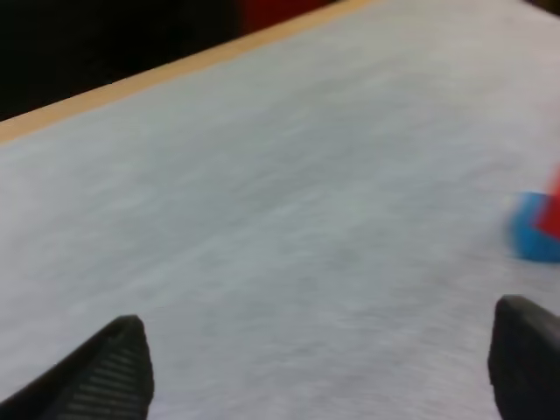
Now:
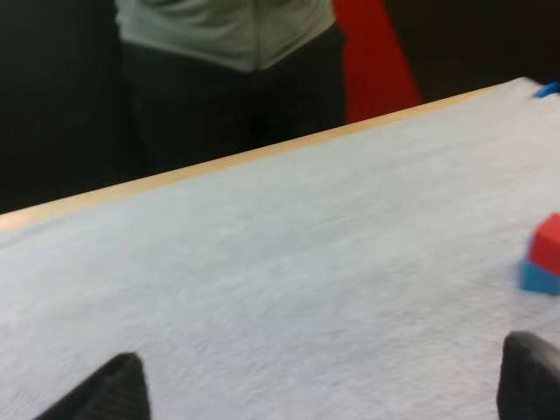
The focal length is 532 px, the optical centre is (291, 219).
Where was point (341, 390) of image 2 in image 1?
out of view
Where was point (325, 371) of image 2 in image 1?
out of view
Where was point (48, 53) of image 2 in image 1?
out of view
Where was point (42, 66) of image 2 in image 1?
out of view
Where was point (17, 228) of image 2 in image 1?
out of view
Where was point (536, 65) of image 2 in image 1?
out of view
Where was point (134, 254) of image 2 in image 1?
out of view
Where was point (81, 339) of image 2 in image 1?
out of view
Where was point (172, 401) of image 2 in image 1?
out of view
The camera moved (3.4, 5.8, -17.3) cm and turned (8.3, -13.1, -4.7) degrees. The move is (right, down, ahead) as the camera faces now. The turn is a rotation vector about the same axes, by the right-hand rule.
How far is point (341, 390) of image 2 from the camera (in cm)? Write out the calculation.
In image 1: out of view, so can't triangulate
Depth by eye ≈ 36.7 cm
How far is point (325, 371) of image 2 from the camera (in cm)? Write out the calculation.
In image 1: out of view, so can't triangulate
Depth by eye ≈ 38.1 cm
